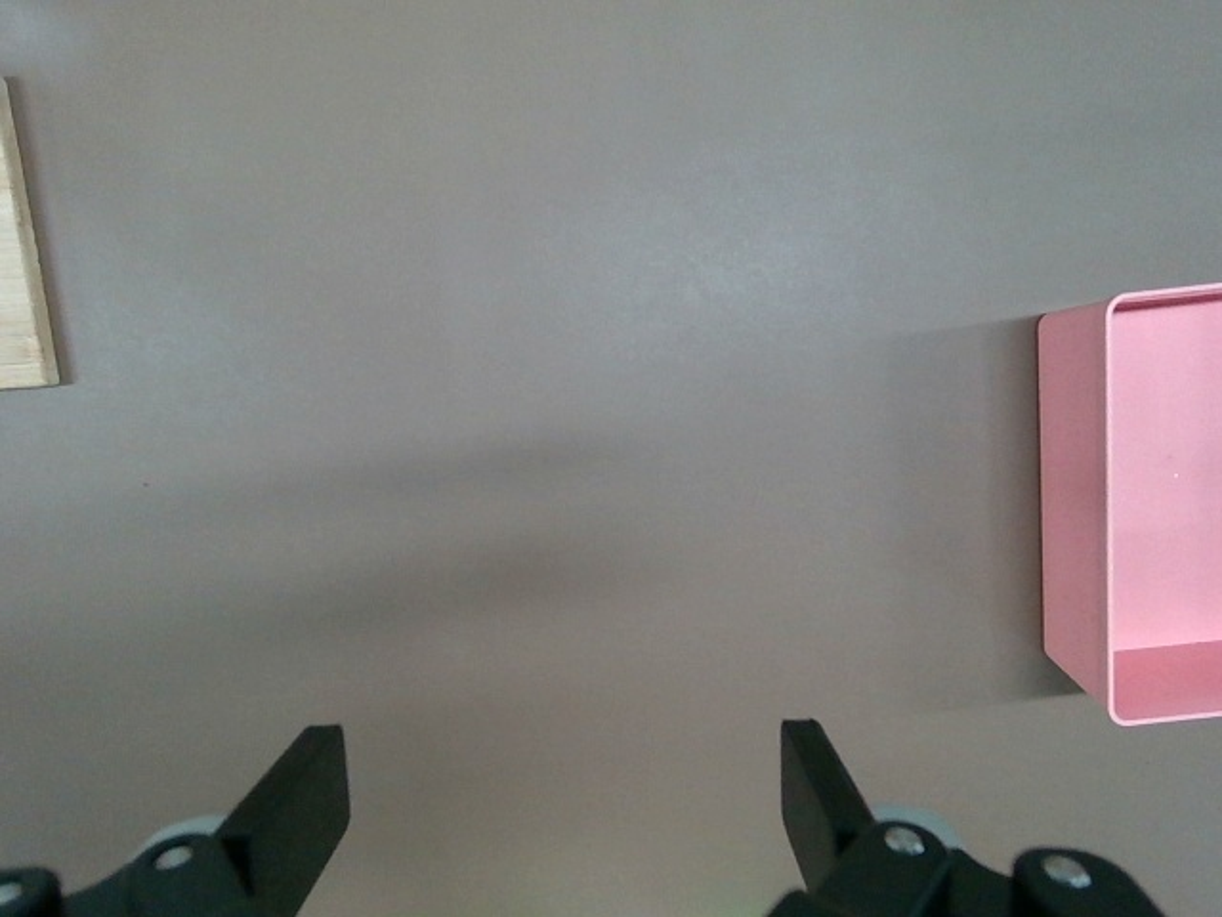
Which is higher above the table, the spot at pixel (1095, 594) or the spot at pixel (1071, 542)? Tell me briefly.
It's the spot at pixel (1095, 594).
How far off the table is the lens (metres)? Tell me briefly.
It's 0.614 meters up.
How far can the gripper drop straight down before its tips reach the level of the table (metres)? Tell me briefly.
The tips are 0.461 meters up.
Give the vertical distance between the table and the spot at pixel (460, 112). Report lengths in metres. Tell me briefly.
It's 0.000 meters up.
